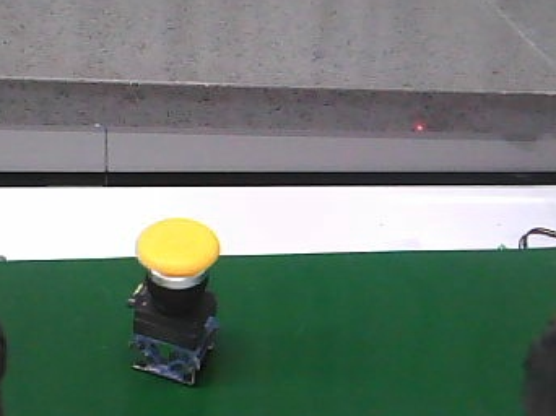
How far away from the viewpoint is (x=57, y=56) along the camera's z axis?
60.5cm

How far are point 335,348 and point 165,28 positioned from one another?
1.182ft

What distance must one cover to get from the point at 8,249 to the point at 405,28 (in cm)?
39.7

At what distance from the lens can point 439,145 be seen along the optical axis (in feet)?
2.21

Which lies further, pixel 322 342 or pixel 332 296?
pixel 332 296

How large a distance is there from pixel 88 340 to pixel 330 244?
24.4cm

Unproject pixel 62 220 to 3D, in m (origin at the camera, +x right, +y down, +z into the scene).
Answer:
(-0.160, 0.009, 0.593)

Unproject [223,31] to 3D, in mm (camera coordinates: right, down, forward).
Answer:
(-46, -150, 677)

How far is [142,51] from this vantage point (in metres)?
0.63

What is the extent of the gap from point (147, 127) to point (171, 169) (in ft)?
0.17

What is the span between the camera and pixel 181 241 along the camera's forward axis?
1.161 ft

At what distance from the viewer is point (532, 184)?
0.71 meters

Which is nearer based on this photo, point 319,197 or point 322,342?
point 322,342

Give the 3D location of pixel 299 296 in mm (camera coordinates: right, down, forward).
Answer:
(12, 50, 448)

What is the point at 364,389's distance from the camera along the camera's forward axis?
0.40m

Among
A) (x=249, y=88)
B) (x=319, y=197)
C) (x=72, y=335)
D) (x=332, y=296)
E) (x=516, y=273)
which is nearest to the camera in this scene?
(x=72, y=335)

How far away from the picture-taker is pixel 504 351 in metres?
0.43

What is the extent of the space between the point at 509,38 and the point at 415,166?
0.16 metres

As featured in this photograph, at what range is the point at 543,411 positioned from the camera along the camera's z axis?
104 millimetres

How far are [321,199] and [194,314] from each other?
297 millimetres

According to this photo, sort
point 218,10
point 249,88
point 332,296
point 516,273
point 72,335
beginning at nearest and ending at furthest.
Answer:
point 72,335 → point 332,296 → point 516,273 → point 249,88 → point 218,10

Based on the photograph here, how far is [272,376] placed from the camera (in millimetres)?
397

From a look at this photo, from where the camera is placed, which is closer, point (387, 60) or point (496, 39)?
point (387, 60)
